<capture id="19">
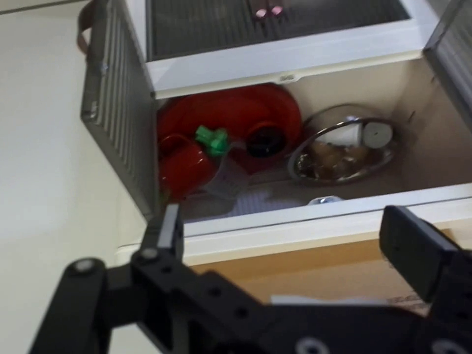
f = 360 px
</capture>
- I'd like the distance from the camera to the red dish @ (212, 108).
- 22.7 inches
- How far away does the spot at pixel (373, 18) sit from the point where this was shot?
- 21.3 inches
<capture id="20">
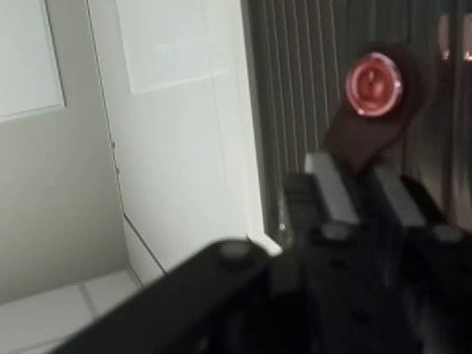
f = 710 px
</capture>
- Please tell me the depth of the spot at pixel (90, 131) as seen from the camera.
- 83.4 inches
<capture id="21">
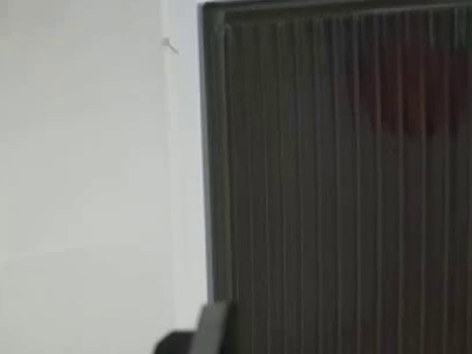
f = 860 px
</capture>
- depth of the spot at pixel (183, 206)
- 17.6 inches
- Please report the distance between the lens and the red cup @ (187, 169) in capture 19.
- 23.6 inches
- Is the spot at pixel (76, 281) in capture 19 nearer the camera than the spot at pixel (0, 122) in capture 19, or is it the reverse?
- the spot at pixel (76, 281) in capture 19
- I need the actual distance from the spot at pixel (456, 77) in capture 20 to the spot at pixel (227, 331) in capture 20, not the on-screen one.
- 5.0 inches
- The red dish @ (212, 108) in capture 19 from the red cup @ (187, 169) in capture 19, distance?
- 4.3 inches
